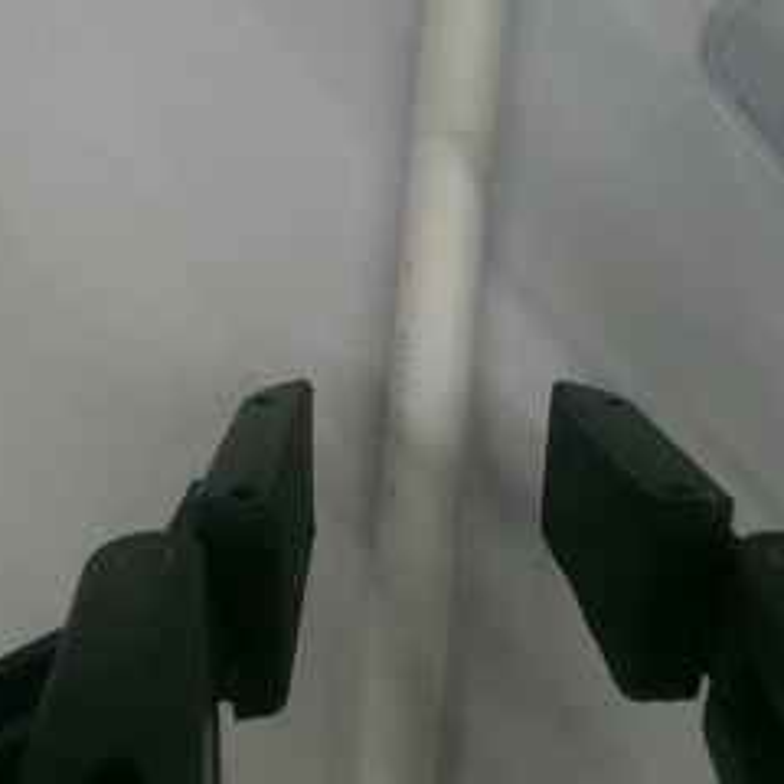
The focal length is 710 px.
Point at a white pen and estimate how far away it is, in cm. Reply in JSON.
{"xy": [436, 279], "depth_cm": 10.9}
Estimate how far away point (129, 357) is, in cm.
12.1
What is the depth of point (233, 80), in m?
0.117
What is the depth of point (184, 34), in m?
0.116
